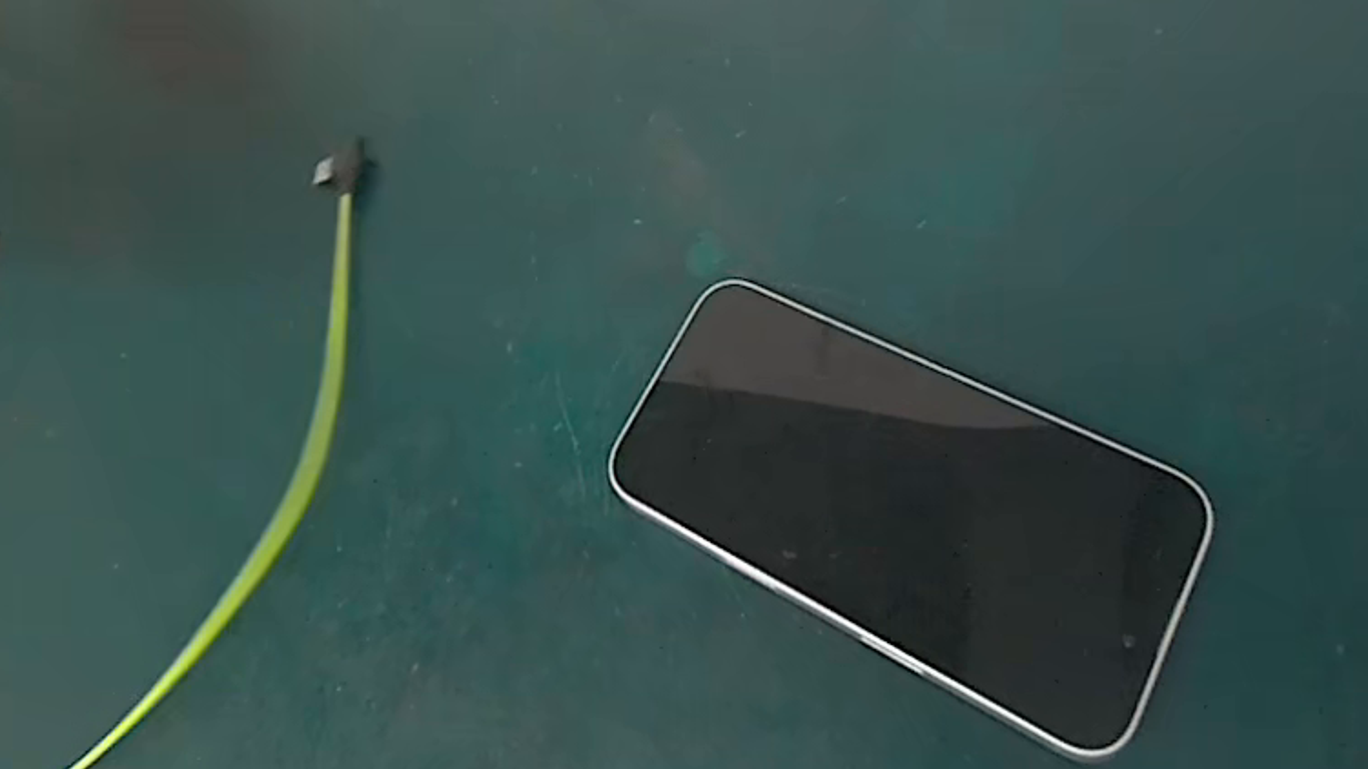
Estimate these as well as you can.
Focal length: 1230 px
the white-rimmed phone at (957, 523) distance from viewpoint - 32.2 centimeters
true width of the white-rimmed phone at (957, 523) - 7.3 centimeters
